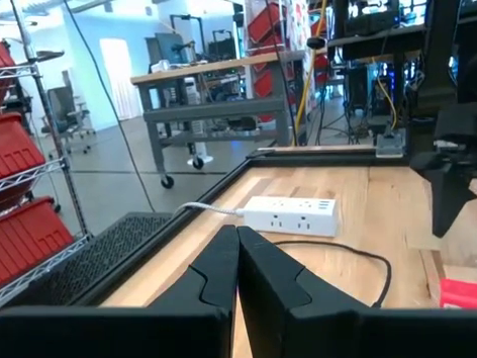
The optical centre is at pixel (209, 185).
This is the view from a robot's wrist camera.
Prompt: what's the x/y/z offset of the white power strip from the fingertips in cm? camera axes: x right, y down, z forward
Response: (12.3, 2.4, 35.0)

